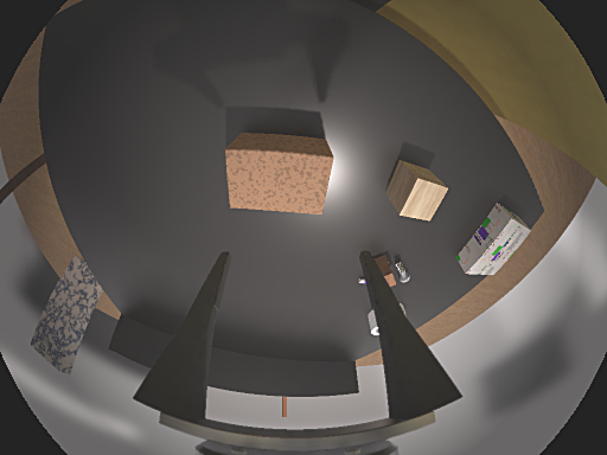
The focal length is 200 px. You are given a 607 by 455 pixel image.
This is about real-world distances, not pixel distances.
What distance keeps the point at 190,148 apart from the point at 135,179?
0.113 m

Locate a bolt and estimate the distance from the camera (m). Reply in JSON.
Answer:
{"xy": [403, 275], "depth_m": 0.343}

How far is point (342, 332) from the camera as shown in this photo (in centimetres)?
56.2

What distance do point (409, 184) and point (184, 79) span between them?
26.7 cm

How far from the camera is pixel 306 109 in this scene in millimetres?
183

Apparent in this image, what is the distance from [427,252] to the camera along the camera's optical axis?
1.085 ft

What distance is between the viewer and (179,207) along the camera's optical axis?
0.840 feet

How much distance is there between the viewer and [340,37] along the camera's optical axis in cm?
13.1

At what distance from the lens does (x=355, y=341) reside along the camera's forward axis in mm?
641

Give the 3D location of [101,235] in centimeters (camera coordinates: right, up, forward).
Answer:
(-44.0, -1.7, 28.8)

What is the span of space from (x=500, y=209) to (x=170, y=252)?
2.004 feet

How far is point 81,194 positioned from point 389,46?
0.536 m

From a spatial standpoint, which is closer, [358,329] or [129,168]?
[129,168]

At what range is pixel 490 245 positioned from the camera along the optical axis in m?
0.261

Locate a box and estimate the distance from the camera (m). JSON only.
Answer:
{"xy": [279, 172], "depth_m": 0.169}

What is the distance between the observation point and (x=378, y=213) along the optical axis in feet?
0.889

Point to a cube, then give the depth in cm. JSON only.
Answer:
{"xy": [415, 191], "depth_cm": 19.1}

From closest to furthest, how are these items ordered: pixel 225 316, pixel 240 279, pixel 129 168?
pixel 129 168 < pixel 240 279 < pixel 225 316

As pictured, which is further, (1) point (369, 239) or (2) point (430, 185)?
(1) point (369, 239)

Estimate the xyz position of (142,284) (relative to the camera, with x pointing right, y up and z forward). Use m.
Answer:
(-0.419, -0.150, 0.402)
